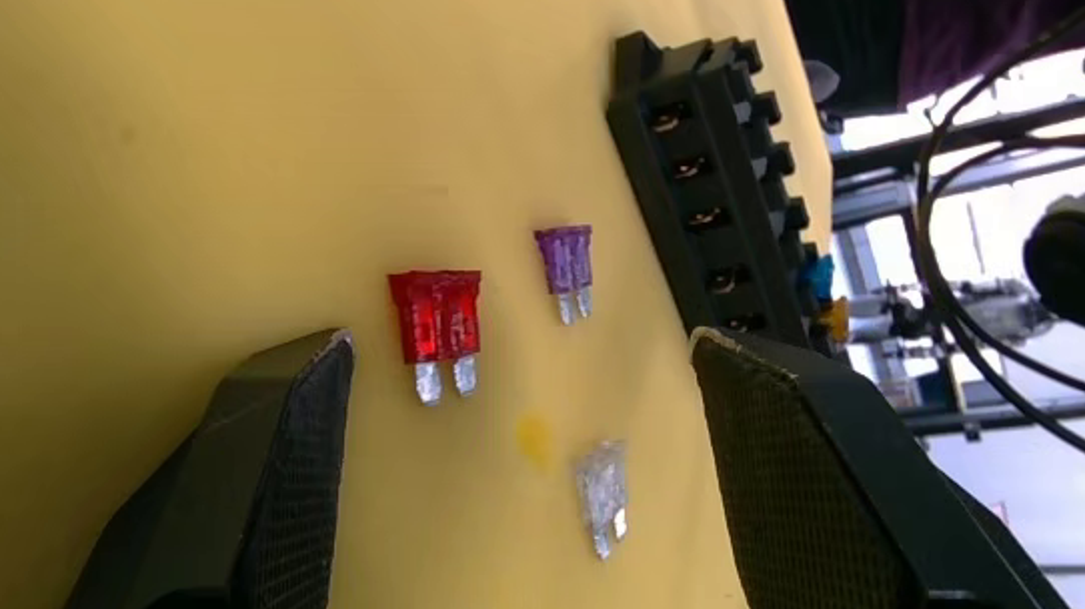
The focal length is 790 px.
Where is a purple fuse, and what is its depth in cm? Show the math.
Location: (565, 259)
Opposite edges: (563, 227), (566, 323)
Span in the image = √((566 - 563)² + (323 - 227)²) = 96 px
Physical span ≈ 1.8 cm
Depth = focal length · physical span / span in the image = 790 · 1.8 / 96 = 14.8 cm
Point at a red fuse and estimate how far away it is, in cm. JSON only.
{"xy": [435, 317], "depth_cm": 11.1}
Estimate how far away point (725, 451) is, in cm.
9.1
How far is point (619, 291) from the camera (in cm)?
17.6
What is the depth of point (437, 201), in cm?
12.2
